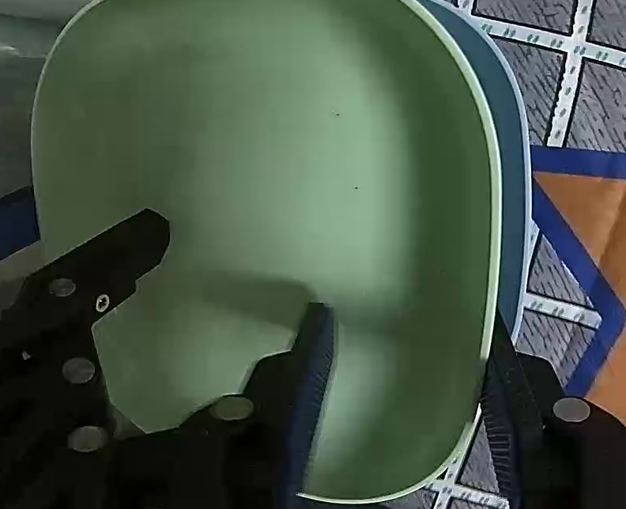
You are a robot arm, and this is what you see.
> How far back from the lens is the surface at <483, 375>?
10.1 centimetres
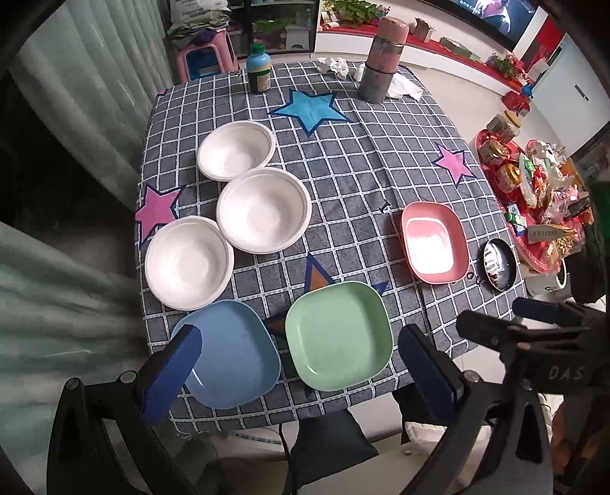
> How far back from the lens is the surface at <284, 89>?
46.1 centimetres
